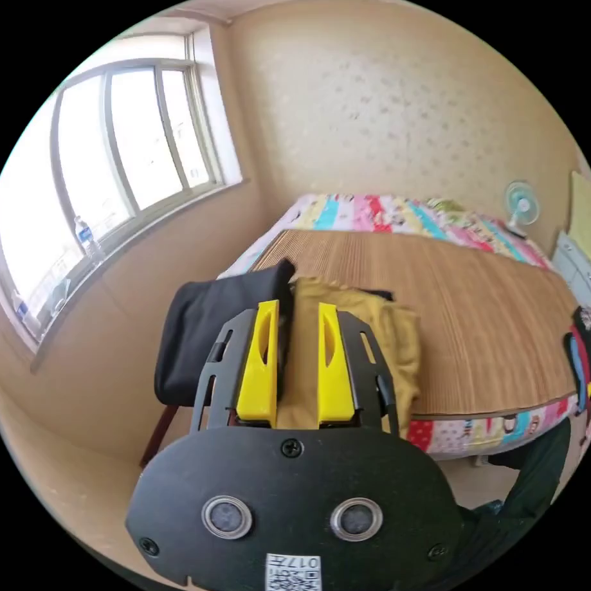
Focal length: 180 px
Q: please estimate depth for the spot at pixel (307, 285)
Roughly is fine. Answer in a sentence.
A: From the lens, the spot at pixel (307, 285) is about 41 centimeters away.
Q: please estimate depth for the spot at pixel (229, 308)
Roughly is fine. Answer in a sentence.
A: From the lens, the spot at pixel (229, 308) is about 36 centimeters away.
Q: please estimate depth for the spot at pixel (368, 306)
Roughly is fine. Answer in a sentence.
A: From the lens, the spot at pixel (368, 306) is about 35 centimeters away.
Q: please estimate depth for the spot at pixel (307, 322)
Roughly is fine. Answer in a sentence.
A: From the lens, the spot at pixel (307, 322) is about 34 centimeters away.
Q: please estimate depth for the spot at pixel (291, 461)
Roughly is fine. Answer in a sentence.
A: From the lens, the spot at pixel (291, 461) is about 4 centimeters away.
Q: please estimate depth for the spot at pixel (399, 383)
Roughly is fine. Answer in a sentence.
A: From the lens, the spot at pixel (399, 383) is about 25 centimeters away.
